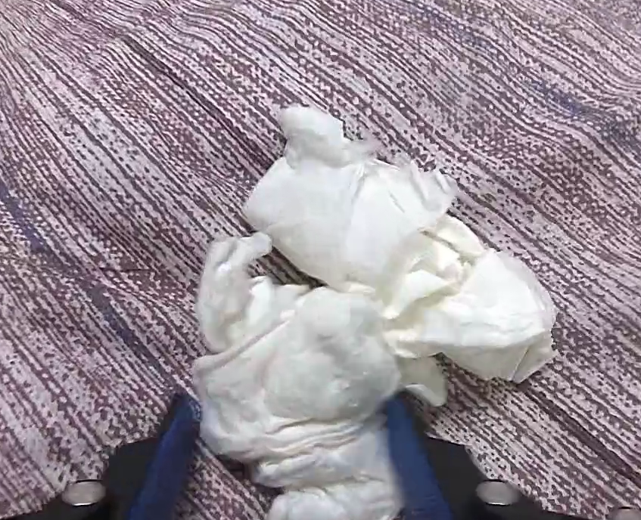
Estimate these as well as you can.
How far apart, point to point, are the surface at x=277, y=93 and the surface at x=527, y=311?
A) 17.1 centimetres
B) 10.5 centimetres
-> B) 10.5 centimetres
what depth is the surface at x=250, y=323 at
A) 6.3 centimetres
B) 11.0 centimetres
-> B) 11.0 centimetres
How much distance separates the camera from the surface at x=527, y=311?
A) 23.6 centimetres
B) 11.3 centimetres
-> B) 11.3 centimetres
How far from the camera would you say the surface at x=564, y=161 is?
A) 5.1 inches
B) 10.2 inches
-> A) 5.1 inches
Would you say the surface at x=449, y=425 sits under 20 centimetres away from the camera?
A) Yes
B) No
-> A) Yes
